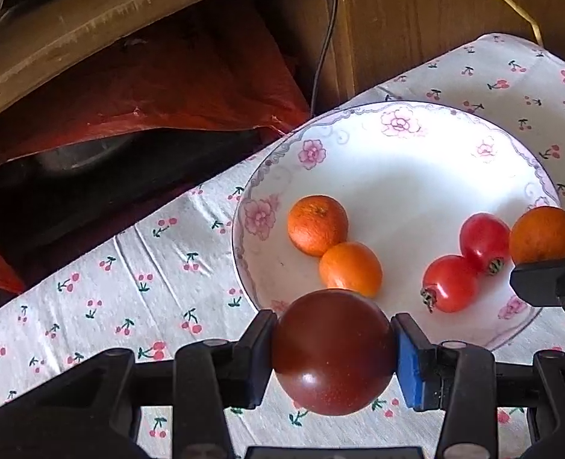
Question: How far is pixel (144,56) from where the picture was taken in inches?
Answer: About 14.1 inches.

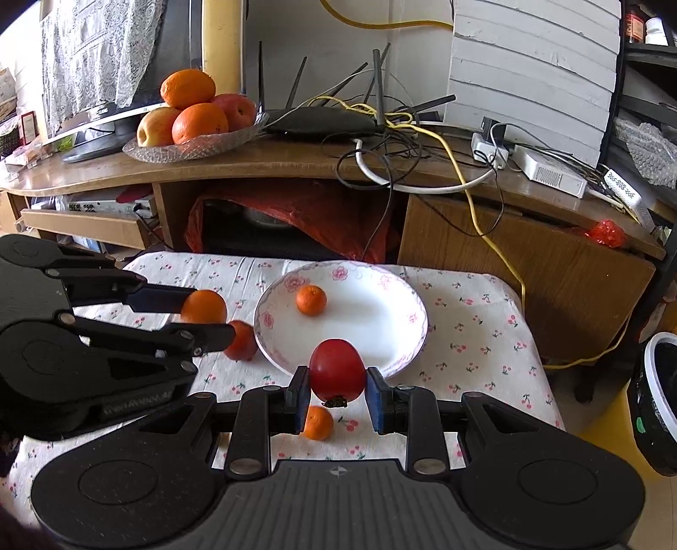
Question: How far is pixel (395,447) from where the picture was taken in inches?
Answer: About 9.9 inches.

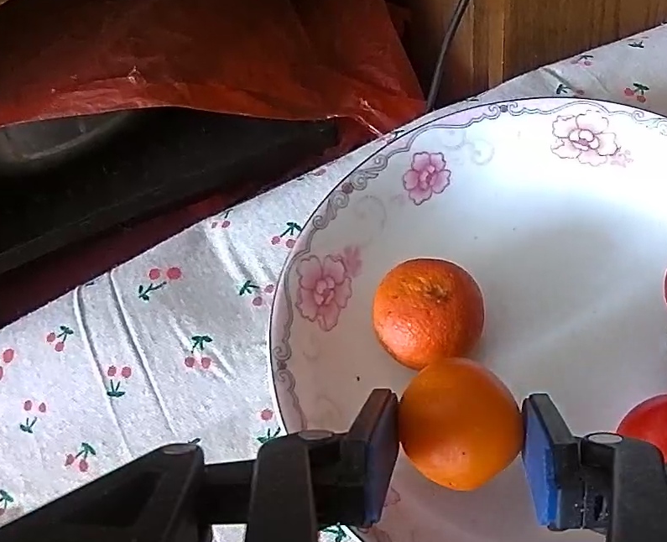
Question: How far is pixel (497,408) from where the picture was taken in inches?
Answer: About 5.6 inches.

